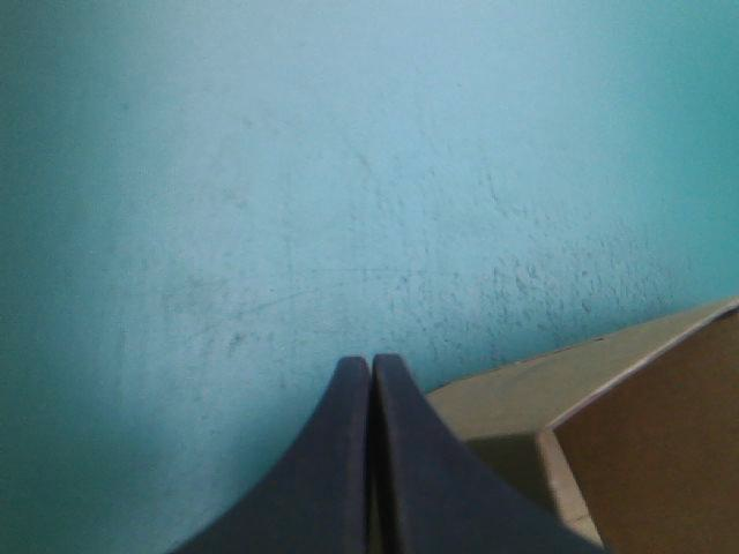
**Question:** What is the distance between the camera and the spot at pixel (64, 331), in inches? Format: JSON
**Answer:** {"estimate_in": 10.8}

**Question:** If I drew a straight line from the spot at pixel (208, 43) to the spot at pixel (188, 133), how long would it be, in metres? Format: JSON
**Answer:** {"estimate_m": 0.064}

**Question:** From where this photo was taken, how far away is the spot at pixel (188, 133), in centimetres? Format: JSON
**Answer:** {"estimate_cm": 33.1}

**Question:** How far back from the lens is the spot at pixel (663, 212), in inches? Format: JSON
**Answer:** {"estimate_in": 19.1}

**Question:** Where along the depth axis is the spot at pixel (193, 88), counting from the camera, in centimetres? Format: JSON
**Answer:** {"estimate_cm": 34.0}

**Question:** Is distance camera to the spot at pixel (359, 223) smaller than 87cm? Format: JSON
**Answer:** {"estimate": true}

